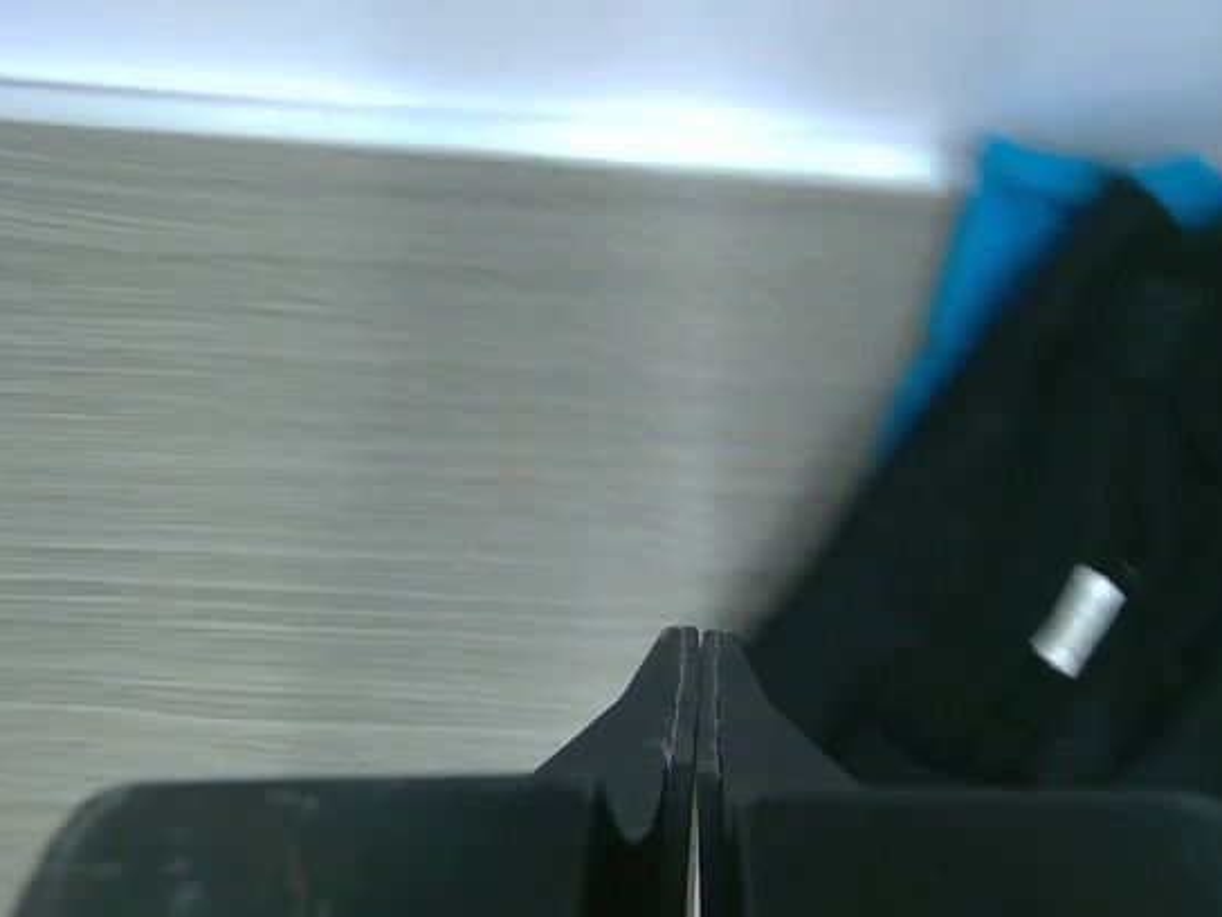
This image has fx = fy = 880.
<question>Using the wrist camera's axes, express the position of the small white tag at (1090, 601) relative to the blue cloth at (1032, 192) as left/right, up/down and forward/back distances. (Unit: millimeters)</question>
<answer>13 millimetres to the right, 138 millimetres down and 15 millimetres back</answer>
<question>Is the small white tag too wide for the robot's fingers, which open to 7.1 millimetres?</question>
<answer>yes</answer>
